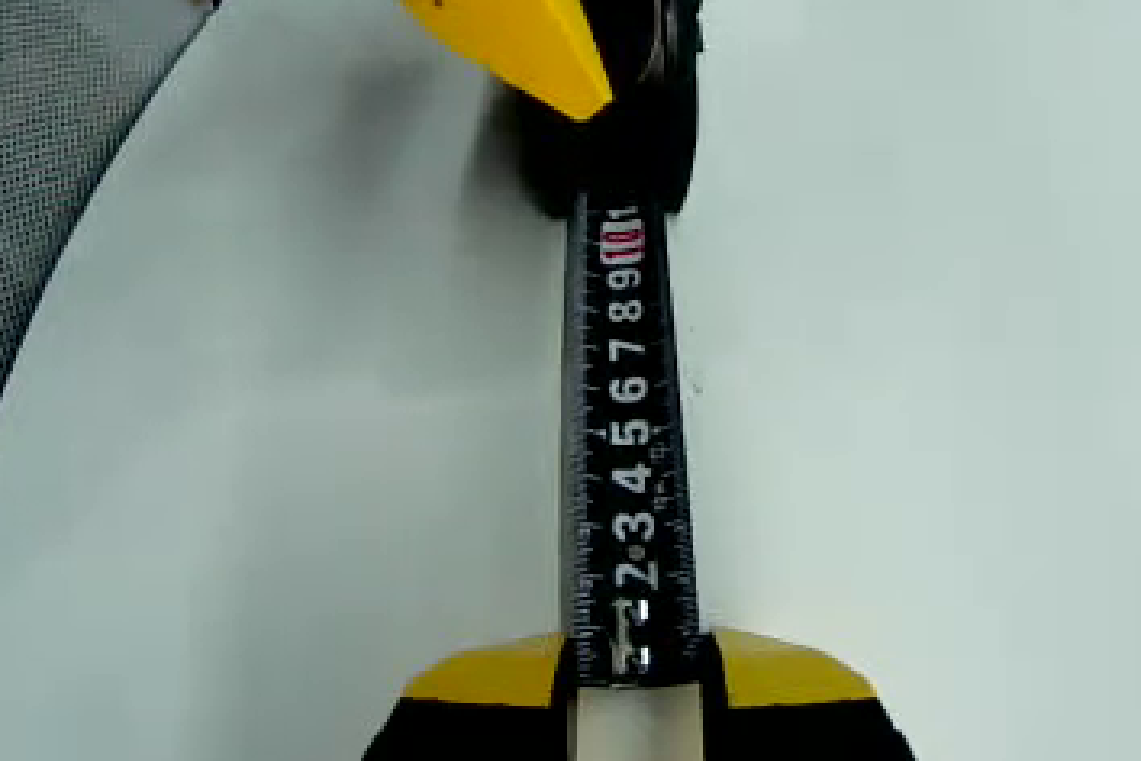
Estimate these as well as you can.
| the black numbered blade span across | 2.3 cm. |
